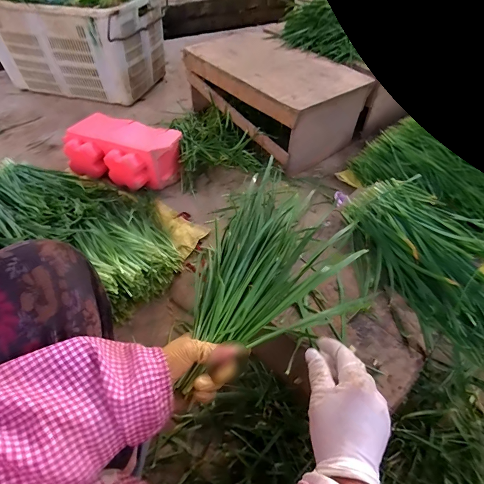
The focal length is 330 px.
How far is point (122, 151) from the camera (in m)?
1.018
